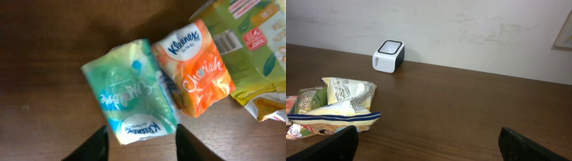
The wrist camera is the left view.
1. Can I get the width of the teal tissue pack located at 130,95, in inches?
2.2 inches, roughly.
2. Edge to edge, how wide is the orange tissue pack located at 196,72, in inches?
1.9 inches
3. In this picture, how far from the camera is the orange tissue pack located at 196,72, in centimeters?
Approximately 12.4 centimeters.
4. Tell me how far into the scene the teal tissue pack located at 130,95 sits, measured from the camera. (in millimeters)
Depth: 115 millimeters.
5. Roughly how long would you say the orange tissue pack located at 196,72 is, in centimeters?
Around 7.3 centimeters, longest side.
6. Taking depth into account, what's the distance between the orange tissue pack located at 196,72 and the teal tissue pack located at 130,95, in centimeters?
About 6.0 centimeters apart.
